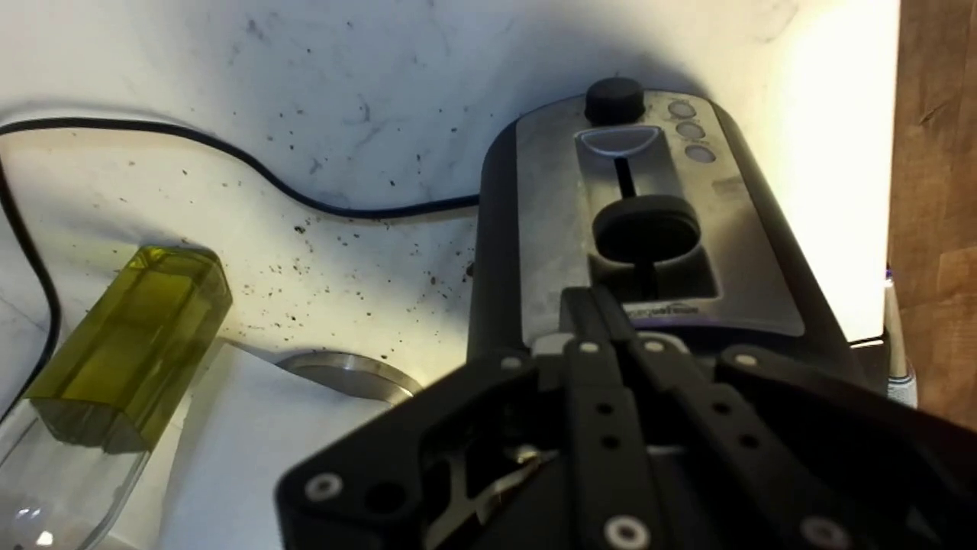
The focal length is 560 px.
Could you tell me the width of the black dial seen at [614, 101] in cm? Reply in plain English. Looks like 2.7 cm.
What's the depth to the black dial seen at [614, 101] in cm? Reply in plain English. Estimated at 26.6 cm.
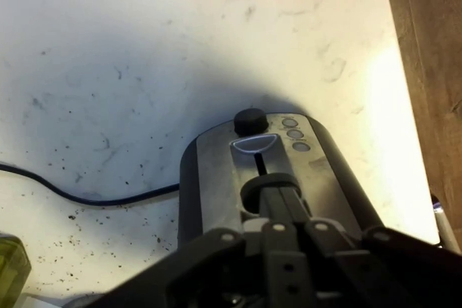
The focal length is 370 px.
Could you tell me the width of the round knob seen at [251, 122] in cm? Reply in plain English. Looks like 2.8 cm.
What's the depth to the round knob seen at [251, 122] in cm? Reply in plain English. Estimated at 30.1 cm.
